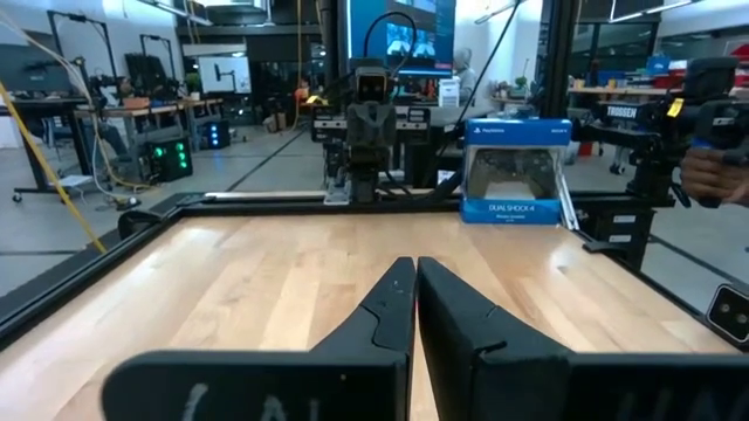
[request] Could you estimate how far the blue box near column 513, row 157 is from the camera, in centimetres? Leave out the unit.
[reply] 67
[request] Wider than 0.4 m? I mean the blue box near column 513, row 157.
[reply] no
